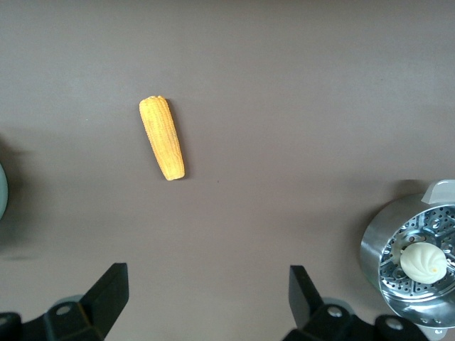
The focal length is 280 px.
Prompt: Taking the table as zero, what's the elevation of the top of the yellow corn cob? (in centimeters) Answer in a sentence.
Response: It reaches 5 cm.

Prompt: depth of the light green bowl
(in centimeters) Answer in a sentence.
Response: The camera is 53 cm from the light green bowl.

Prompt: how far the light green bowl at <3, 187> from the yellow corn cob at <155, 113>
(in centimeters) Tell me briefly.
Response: Just about 34 cm.

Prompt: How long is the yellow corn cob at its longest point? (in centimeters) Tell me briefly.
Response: Looks like 15 cm.

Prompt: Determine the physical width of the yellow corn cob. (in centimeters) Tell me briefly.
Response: Maybe 5 cm.

